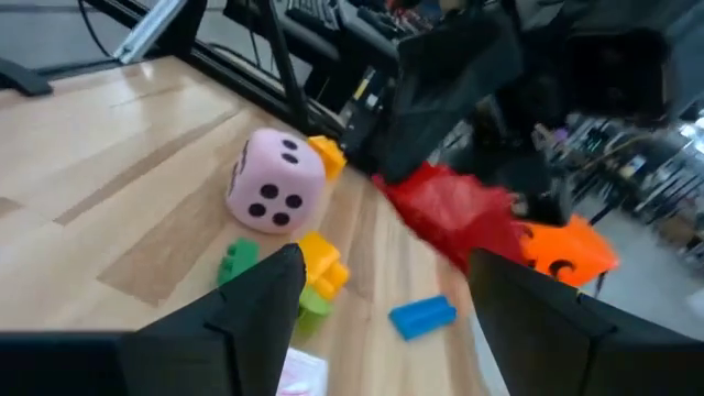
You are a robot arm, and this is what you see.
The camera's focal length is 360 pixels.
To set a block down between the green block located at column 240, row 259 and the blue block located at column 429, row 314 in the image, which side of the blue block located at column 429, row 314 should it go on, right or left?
Left.

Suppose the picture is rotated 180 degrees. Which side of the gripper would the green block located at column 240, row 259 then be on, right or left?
Right.

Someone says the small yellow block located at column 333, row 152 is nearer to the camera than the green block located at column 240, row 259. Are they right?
No.

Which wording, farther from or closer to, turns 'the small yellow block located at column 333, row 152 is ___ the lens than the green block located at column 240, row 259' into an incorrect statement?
Closer to.

